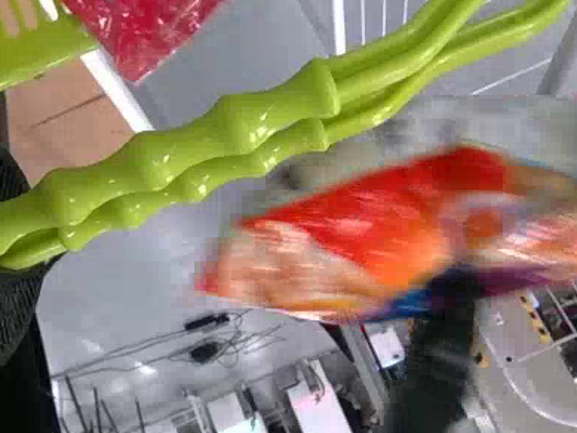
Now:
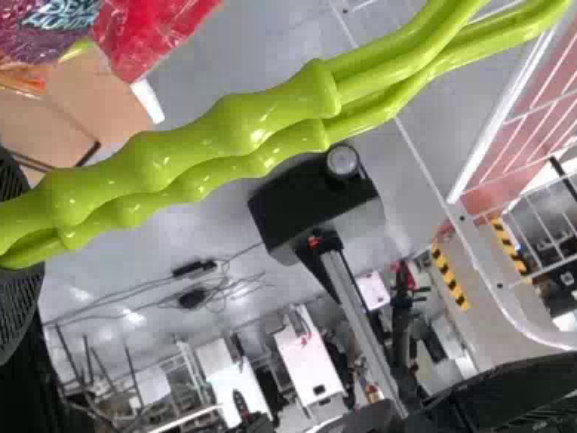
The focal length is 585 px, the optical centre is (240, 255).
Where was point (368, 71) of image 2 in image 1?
moved
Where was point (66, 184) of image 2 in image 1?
moved
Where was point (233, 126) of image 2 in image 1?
moved
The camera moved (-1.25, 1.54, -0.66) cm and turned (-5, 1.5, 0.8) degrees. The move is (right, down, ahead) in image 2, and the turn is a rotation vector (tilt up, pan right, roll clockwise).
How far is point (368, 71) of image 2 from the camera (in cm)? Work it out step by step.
Same point in image 1: it moved, so can't triangulate
Estimated depth ≈ 13.4 cm
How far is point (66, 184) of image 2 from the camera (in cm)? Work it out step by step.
Same point in image 1: it moved, so can't triangulate
Estimated depth ≈ 13.7 cm
